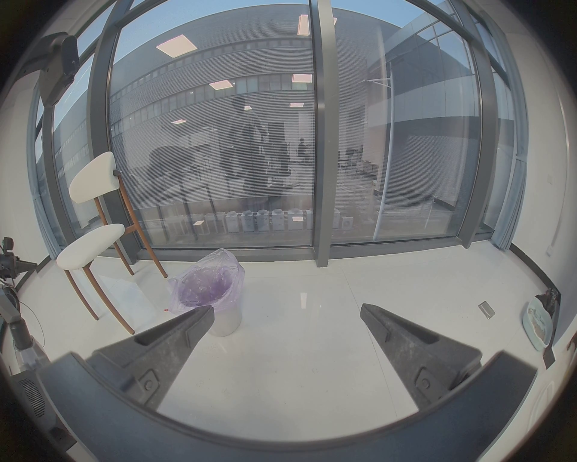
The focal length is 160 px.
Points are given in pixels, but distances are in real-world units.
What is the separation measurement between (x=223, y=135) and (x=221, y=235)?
24.94 inches

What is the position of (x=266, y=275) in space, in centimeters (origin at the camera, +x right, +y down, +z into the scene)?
(-11.8, 23.7, 83.0)

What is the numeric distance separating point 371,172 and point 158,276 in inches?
58.48

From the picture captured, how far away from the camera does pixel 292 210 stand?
0.952 meters

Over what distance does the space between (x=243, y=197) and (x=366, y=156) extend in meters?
0.758

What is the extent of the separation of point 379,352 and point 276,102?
118.8 cm

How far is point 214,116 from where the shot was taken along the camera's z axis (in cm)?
63.9

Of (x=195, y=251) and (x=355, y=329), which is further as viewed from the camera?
(x=195, y=251)

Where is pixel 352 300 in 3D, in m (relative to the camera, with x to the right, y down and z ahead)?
(0.306, 0.324, 0.669)

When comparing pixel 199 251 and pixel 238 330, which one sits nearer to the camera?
pixel 238 330

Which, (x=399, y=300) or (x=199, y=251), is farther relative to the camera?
(x=199, y=251)

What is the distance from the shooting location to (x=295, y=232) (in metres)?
1.024

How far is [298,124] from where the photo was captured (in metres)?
0.687

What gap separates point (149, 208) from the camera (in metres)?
0.873

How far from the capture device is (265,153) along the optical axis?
0.757m

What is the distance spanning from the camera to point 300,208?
947mm

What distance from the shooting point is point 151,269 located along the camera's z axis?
840 mm

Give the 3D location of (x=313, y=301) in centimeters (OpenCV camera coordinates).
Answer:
(12.0, 32.3, 68.1)

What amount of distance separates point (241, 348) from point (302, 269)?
0.509m

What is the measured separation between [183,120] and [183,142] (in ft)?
0.399

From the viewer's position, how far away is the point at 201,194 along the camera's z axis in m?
0.858
